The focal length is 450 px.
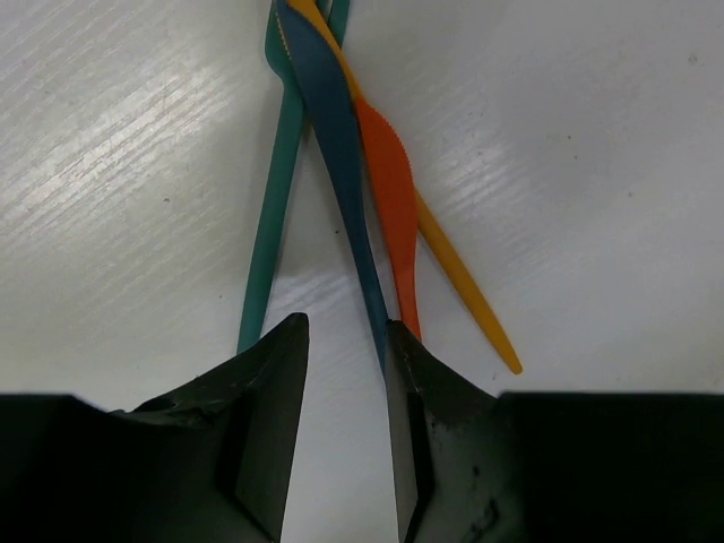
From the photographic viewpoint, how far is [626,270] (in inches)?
7.91

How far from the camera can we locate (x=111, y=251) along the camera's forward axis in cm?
15.0

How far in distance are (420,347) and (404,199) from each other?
0.210 feet

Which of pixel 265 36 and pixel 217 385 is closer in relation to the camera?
pixel 217 385

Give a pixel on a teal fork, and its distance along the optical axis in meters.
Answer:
[272,205], 0.151 meters

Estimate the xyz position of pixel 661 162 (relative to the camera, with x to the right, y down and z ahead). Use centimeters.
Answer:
(12.3, -4.7, 18.1)

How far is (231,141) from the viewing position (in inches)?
5.65

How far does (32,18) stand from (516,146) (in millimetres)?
155

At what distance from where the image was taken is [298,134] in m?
0.14

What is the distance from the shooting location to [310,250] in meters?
0.17

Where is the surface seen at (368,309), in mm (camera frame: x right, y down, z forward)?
(2, 13, 178)

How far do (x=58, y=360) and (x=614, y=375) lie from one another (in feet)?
0.83

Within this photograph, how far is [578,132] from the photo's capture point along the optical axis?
0.17 metres

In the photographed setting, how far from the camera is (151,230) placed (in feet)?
0.49

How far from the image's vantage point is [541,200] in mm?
176

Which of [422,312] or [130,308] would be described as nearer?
[130,308]

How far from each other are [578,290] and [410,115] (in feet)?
0.37

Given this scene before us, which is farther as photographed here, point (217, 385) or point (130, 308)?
point (130, 308)
